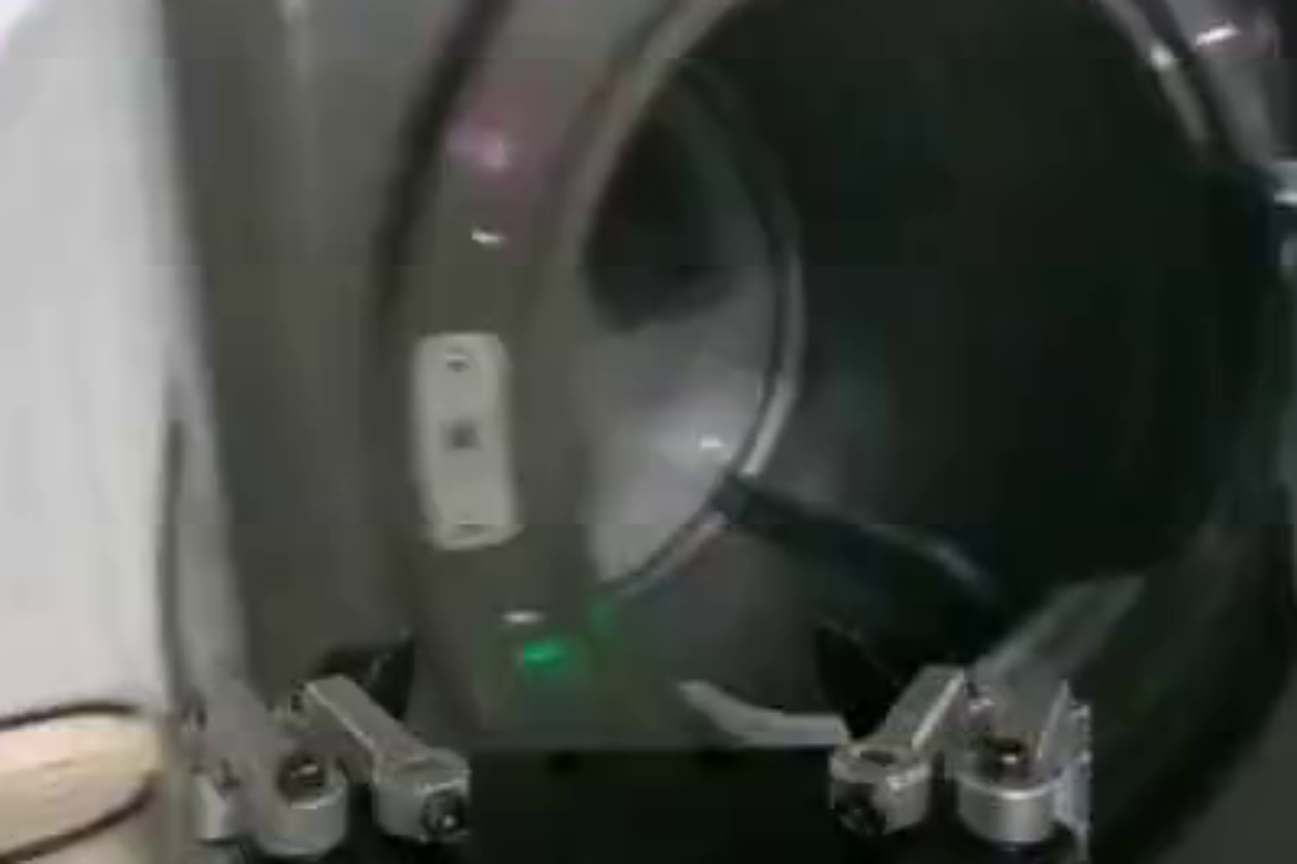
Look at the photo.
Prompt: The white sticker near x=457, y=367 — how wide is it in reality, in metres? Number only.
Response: 0.037

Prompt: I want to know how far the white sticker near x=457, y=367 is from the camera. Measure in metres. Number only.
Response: 0.433

